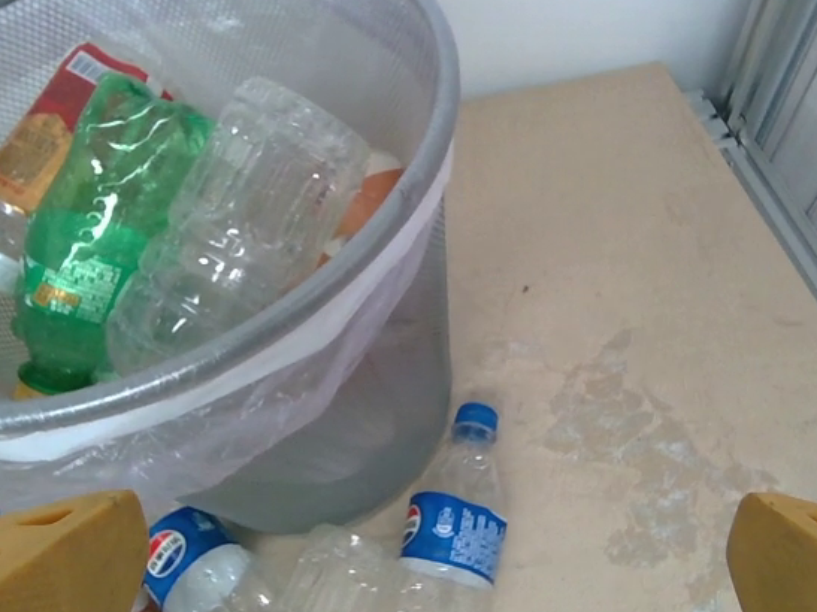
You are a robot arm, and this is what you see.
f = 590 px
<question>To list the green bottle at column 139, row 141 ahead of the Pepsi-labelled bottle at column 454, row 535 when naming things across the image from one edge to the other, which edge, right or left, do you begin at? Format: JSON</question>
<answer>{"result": "left"}</answer>
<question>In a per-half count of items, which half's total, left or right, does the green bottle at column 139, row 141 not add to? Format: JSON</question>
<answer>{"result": "right"}</answer>
